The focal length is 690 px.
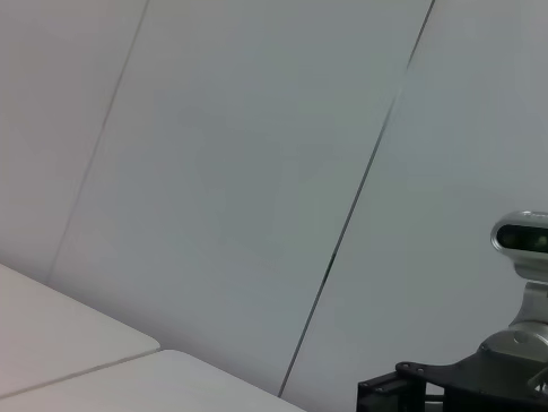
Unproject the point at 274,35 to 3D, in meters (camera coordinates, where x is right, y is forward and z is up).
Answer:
(0.000, 0.901, 0.221)

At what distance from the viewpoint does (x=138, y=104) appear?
95.3 cm

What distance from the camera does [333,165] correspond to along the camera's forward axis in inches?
34.53

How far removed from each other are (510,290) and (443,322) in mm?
87

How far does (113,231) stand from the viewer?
0.957 metres

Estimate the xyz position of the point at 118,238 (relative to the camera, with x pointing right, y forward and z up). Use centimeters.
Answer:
(-21.5, 95.5, -4.5)

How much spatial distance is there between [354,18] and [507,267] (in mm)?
361

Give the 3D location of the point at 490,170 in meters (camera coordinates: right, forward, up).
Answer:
(0.260, 0.825, 0.043)

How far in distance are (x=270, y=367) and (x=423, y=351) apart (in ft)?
0.645

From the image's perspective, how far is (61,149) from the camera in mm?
981

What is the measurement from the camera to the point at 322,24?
2.900 ft

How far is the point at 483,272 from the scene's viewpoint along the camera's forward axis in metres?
0.825

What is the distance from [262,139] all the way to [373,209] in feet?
0.566

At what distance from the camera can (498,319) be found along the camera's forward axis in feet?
2.684

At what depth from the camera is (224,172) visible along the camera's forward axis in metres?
0.917

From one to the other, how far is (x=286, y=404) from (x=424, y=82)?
1.424 ft

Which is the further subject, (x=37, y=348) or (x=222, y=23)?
(x=222, y=23)

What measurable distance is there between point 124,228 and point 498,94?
0.517 m

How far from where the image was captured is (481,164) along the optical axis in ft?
2.715
